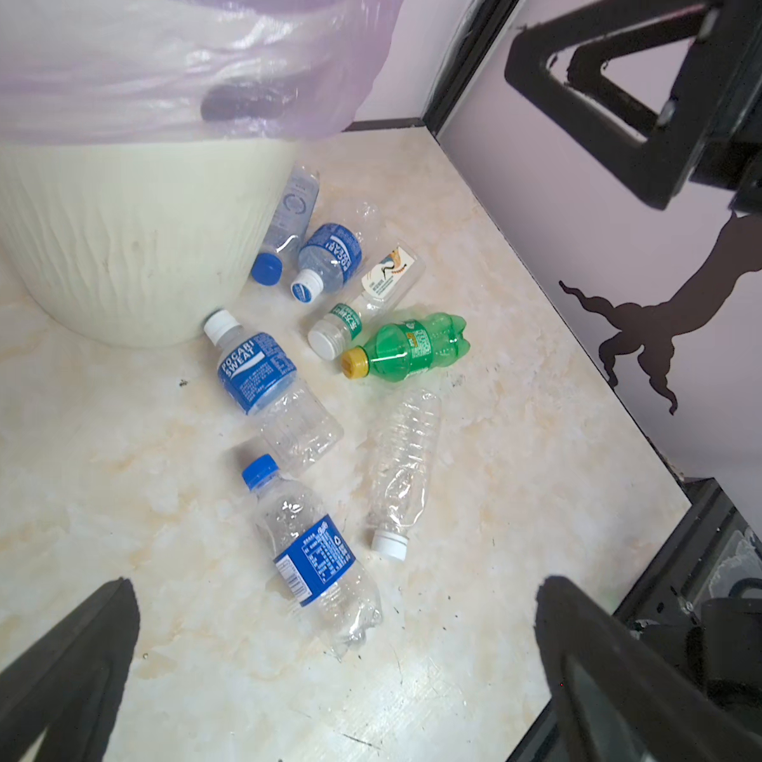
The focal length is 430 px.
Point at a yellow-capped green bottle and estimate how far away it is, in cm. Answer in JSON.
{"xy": [408, 347], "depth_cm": 45.5}
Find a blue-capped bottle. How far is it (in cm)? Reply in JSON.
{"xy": [310, 538], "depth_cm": 33.8}
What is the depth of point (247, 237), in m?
0.335
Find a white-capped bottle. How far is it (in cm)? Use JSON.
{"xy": [374, 294], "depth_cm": 47.1}
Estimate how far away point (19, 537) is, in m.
0.316
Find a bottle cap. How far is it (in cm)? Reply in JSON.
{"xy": [387, 543], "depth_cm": 38.9}
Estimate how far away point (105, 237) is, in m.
0.270
